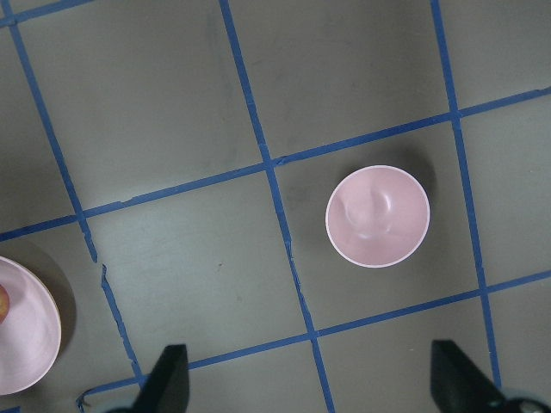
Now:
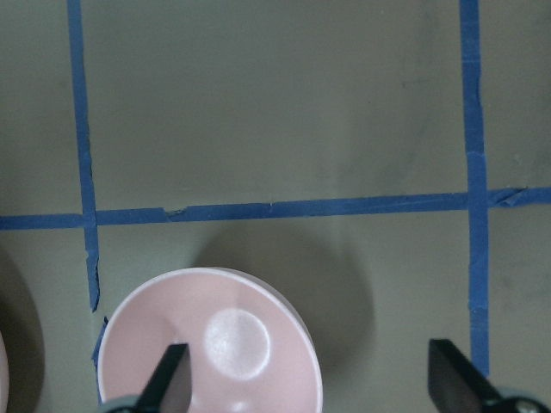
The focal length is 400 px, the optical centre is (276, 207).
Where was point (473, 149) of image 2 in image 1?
[260, 142]
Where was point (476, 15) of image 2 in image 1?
[248, 82]
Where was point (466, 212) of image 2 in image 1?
[264, 171]
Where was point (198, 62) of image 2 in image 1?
[120, 123]
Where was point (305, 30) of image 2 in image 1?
[171, 100]
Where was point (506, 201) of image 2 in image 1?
[280, 163]
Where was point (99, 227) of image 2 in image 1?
[87, 219]
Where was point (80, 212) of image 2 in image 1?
[74, 213]
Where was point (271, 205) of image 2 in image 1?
[175, 187]
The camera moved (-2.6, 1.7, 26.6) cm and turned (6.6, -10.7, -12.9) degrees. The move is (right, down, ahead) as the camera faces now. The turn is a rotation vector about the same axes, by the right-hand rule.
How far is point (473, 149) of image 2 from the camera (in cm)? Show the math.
In image 1: (260, 142)
Lens distortion: small
Corrected for the turn = (260, 142) rotated by (-6.6, 10.7, 12.9) degrees = (344, 194)
Disparity in x = 344 - 473 = -129 px
Pixels from centre = 344 - 276 = 68 px
Depth = (focal length * move right - pixels from centre * move ahead) / disparity = (400 * (-2.6) - 68 * 26.6) / (-129) = (-1040 - 1808.8) / (-129) = -2848.8 / (-129) = 22.1 cm
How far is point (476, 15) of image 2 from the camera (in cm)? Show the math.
In image 1: (248, 82)
Lens distortion: small
Corrected for the turn = (248, 82) rotated by (-6.6, 10.7, 12.9) degrees = (345, 135)
Disparity in x = 345 - 476 = -131 px
Pixels from centre = 345 - 276 = 69 px
Depth = (focal length * move right - pixels from centre * move ahead) / disparity = (400 * (-2.6) - 69 * 26.6) / (-131) = (-1040 - 1835.4) / (-131) = -2875.4 / (-131) = 21.9 cm
